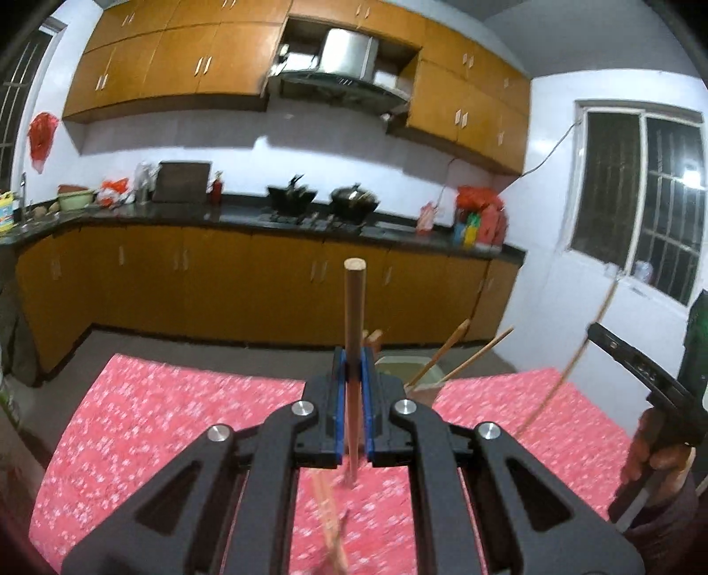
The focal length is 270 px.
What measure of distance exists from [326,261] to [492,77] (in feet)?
6.434

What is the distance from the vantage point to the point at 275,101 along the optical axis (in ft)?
5.046

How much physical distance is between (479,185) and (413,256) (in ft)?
4.061

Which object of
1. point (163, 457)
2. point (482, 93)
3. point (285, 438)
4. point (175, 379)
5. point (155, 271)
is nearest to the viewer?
point (285, 438)

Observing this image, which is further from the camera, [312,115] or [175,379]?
[312,115]

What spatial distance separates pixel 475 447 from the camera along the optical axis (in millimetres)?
63

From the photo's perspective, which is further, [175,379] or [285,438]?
[175,379]

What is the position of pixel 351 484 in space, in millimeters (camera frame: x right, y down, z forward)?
(-3, 281, 317)

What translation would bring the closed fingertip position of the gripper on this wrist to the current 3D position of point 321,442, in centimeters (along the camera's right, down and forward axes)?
(-0.9, 0.8, -6.4)

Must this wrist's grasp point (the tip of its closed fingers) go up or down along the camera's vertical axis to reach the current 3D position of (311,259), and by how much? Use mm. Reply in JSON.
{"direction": "up", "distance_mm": 190}

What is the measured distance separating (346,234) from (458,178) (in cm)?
133.3

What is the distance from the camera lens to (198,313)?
4.564 feet

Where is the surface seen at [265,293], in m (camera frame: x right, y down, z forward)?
(-0.484, 0.029, 1.459)

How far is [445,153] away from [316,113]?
3.625 ft

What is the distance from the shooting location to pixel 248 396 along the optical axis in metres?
0.441

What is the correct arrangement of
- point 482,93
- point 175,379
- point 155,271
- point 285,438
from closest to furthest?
point 285,438, point 175,379, point 155,271, point 482,93

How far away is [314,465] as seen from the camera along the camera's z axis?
0.213ft

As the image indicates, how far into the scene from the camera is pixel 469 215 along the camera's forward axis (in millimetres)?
2113

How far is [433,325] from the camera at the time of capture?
1.865m

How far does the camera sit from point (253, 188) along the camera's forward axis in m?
1.740

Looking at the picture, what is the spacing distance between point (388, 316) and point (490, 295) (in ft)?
2.806

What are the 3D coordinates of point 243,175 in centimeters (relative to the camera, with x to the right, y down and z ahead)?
(-76.8, -79.6, 168.6)

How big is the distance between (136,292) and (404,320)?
1711 millimetres

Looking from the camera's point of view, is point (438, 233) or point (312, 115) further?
point (438, 233)

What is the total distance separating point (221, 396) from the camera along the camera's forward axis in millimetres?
419

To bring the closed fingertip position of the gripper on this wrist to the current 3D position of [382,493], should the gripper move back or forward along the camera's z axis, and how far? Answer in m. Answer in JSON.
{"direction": "forward", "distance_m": 0.177}

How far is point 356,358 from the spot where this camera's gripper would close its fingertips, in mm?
25
